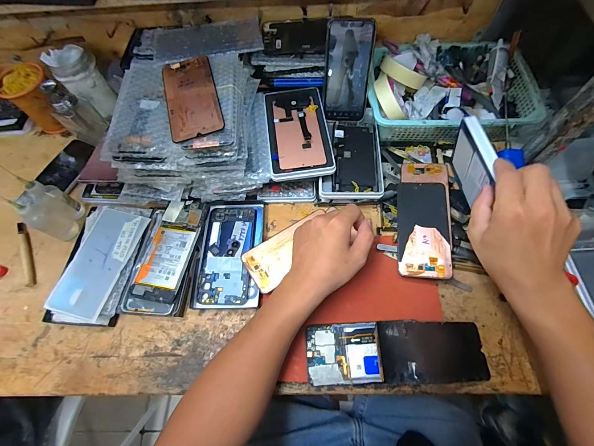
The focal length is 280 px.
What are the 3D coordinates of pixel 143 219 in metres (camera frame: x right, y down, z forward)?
(-0.246, -0.005, 0.456)

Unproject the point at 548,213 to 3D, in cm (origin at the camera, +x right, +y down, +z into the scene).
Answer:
(24.0, -0.9, 27.0)

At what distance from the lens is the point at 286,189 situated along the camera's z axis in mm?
476

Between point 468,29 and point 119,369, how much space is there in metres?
0.762

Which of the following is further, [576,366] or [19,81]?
[19,81]

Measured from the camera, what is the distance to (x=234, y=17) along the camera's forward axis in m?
0.470

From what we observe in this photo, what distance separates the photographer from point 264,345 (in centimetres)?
32.2

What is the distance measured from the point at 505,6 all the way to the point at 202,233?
1.998 feet

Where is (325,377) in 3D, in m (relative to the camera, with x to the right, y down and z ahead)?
(0.035, 0.193, 0.354)

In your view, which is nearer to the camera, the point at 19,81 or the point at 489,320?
the point at 489,320

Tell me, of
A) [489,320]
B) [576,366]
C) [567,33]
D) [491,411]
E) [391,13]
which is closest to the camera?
[576,366]

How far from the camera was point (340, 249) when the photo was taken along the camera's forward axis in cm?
33.8

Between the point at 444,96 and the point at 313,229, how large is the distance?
34.3 centimetres

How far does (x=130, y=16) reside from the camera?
18.84 inches

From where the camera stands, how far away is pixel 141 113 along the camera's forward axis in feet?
1.322

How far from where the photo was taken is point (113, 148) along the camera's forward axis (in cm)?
37.9

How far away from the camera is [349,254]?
344mm

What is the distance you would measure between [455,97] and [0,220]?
80.9 cm

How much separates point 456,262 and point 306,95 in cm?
36.4

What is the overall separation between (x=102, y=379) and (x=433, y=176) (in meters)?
0.553

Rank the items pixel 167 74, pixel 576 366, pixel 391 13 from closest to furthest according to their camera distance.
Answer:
pixel 576 366 < pixel 167 74 < pixel 391 13

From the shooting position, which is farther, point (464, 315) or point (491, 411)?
point (491, 411)

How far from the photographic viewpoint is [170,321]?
0.407 meters
